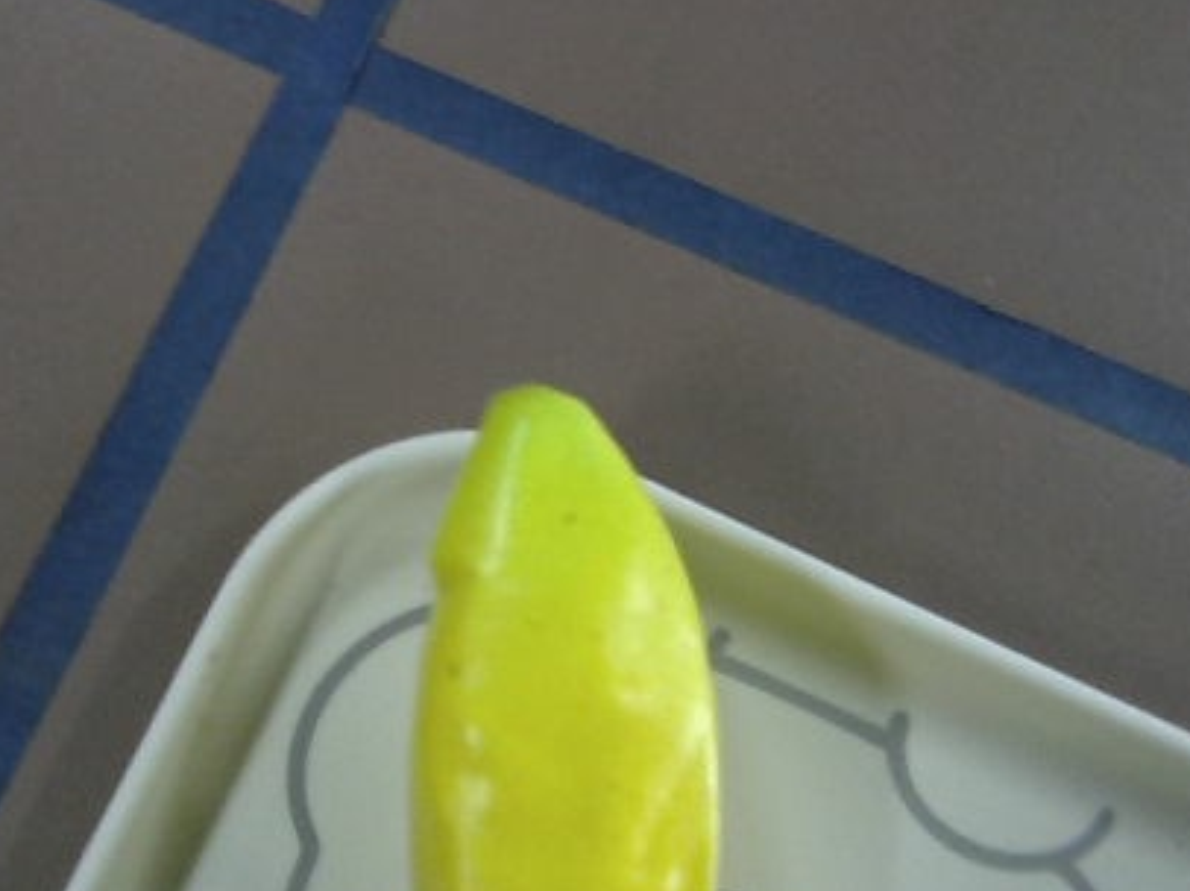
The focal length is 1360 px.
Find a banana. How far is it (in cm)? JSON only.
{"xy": [564, 751], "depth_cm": 13.5}
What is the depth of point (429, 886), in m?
0.14
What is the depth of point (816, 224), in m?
0.19
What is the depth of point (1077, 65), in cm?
19.5
